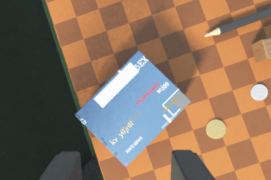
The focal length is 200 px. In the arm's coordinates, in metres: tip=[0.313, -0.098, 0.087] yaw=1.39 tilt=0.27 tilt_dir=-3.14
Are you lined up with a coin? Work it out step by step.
Coin: pixel (215, 129)
Going straight down, the gripper lands at: (131, 135)
Offset right in the picture ≈ 0.106 m
Offset up in the picture ≈ 0.000 m
Picture right, in the arm's axes = (cos(yaw), sin(yaw)) = (cos(1.39), sin(1.39)) = (0.180, 0.984)
Picture up, in the arm's axes = (-sin(yaw), cos(yaw)) = (-0.984, 0.180)
Move = offset right × picture right + offset up × picture up = 0.106 × (0.180, 0.984) + 0.000 × (-0.984, 0.180) = (0.019, 0.104) m
Target = tip + move = (0.313, -0.098) + (0.019, 0.104) = (0.332, 0.006) m
Length of the move = √(0.019² + 0.104²) = 0.106 m
Lined up (within 0.02 m)? 0.106 ≥ 0.02, so no
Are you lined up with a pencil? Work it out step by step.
Pencil: pixel (246, 21)
Going straight down, the gripper lands at: (131, 135)
Offset right in the picture ≈ 0.144 m
Offset up in the picture ≈ 0.134 m
Picture right, in the arm's axes = (cos(yaw), sin(yaw)) = (cos(1.39), sin(1.39)) = (0.180, 0.984)
Picture up, in the arm's axes = (-sin(yaw), cos(yaw)) = (-0.984, 0.180)
Move = offset right × picture right + offset up × picture up = 0.144 × (0.180, 0.984) + 0.134 × (-0.984, 0.180) = (-0.106, 0.166) m
Target = tip + move = (0.313, -0.098) + (-0.106, 0.166) = (0.207, 0.068) m
Length of the move = √((-0.106)² + 0.166²) = 0.197 m
Lined up (within 0.02 m)? 0.197 ≥ 0.02, so no
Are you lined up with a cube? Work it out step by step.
Cube: pixel (268, 48)
Going straight down, the gripper lands at: (131, 135)
Offset right in the picture ≈ 0.160 m
Offset up in the picture ≈ 0.095 m
Picture right, in the arm's axes = (cos(yaw), sin(yaw)) = (cos(1.39), sin(1.39)) = (0.180, 0.984)
Picture up, in the arm's axes = (-sin(yaw), cos(yaw)) = (-0.984, 0.180)
Move = offset right × picture right + offset up × picture up = 0.160 × (0.180, 0.984) + 0.095 × (-0.984, 0.180) = (-0.065, 0.175) m
Target = tip + move = (0.313, -0.098) + (-0.065, 0.175) = (0.248, 0.077) m
Length of the move = √((-0.065)² + 0.175²) = 0.187 m
Lined up (within 0.02 m)? 0.187 ≥ 0.02, so no
